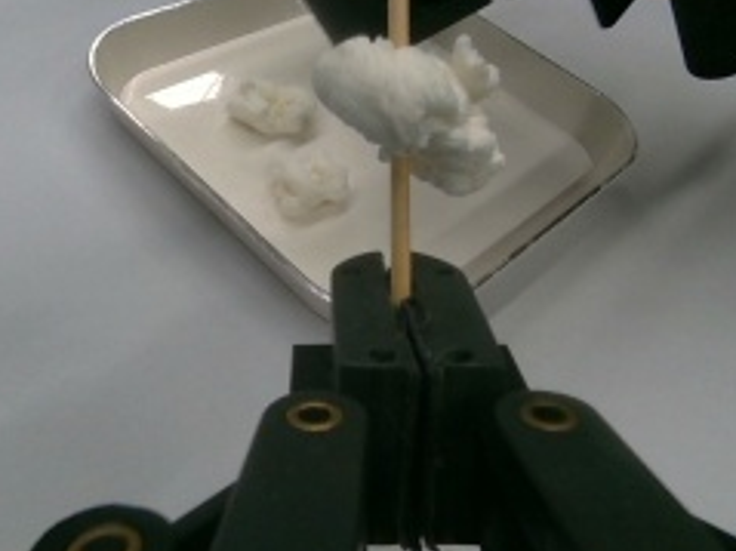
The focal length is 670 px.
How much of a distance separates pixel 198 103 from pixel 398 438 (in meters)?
0.182

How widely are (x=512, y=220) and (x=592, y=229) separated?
0.100 ft

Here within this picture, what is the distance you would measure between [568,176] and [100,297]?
166 millimetres

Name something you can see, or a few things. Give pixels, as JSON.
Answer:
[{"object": "stick", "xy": [401, 4]}]

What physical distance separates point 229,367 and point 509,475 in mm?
116

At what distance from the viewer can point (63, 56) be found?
0.234 metres

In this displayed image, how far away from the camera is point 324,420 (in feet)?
0.234

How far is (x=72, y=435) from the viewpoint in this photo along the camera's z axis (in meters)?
0.150

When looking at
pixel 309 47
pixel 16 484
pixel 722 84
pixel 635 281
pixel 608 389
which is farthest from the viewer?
pixel 722 84

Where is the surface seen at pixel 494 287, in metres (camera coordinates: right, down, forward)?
(0.038, 0.004, 0.208)

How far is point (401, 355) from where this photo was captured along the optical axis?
8.1 centimetres

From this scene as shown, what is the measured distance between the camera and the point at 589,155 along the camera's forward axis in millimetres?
255

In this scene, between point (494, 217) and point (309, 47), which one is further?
point (309, 47)

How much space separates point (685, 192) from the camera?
25.8 centimetres

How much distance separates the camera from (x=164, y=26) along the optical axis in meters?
0.232

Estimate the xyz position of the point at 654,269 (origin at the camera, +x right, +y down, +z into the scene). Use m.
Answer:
(0.094, -0.002, 0.227)

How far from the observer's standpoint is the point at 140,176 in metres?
0.205

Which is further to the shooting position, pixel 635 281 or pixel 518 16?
pixel 518 16
